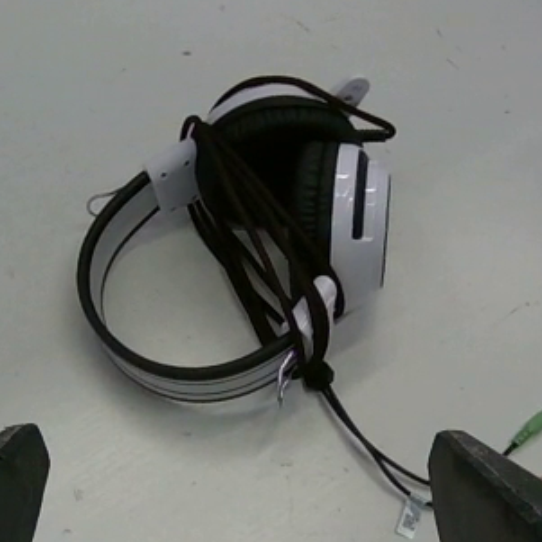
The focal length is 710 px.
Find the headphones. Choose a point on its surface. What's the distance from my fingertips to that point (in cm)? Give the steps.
Where the fingertips would meet: at (234, 444), depth ≈ 14.9 cm
Headphones: at (276, 173), depth ≈ 41.9 cm
Forward = object depth - fingertip depth = 41.9 - 14.9 = 27.0 cm
Right of the fingertips ≈ 1.5 cm
Down from the fingertips ≈ -13.0 cm
Distance = sqrt(forward^2 + right^2 + down^2) = sqrt(27.0^2 + 1.5^2 + (-13.0)^2) = 30.0 cm
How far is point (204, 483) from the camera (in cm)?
37.5
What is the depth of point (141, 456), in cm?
37.8
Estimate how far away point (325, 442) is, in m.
0.398
